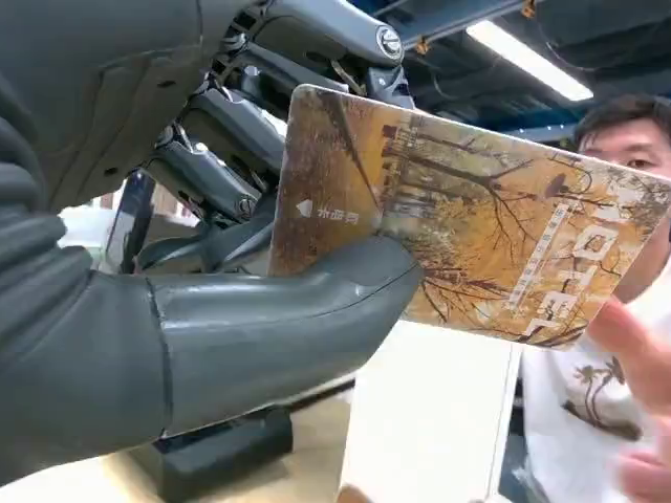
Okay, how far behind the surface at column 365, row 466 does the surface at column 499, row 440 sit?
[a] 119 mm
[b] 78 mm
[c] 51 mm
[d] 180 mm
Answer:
b
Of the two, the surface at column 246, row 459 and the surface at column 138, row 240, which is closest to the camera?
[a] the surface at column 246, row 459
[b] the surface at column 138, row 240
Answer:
a
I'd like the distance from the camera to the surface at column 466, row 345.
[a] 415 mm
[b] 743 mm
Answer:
a
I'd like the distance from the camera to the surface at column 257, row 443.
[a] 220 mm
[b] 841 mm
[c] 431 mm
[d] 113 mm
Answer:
c
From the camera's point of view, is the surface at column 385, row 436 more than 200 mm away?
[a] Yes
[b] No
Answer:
a
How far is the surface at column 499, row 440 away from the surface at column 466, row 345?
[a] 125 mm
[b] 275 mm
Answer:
a
